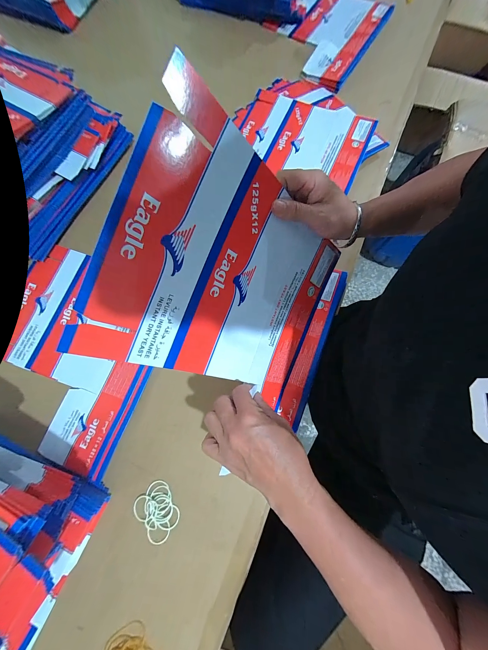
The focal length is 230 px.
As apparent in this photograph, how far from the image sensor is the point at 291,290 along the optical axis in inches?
12.54

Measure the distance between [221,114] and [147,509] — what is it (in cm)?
50.8

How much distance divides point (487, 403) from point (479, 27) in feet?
7.128

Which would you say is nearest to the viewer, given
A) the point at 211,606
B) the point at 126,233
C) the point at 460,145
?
the point at 126,233

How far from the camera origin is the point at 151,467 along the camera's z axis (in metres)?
0.368

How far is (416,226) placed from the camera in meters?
0.311

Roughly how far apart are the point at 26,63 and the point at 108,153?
156mm

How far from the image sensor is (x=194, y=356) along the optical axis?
25.3 centimetres

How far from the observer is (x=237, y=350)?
288mm

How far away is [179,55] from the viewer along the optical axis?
0.154 m

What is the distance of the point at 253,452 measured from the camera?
222 millimetres

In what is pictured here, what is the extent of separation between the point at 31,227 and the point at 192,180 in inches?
17.53

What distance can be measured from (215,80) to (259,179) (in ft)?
2.305

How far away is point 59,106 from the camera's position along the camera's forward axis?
38.8 cm

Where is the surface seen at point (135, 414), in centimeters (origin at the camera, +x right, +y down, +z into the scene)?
(-18.2, 15.0, 37.8)

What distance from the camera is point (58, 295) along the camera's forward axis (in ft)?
1.433

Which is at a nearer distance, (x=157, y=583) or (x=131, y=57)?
(x=157, y=583)

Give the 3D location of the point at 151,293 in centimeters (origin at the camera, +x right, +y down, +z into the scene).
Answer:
(-8.5, -2.9, 20.7)

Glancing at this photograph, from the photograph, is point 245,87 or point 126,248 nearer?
point 126,248

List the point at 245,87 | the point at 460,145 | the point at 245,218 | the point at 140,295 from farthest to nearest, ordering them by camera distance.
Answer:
the point at 460,145
the point at 245,87
the point at 245,218
the point at 140,295

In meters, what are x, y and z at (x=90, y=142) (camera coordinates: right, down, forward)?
(-0.300, -0.358, 0.442)

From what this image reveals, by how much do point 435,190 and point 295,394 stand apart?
337 mm

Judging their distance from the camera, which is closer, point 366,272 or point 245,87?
point 245,87
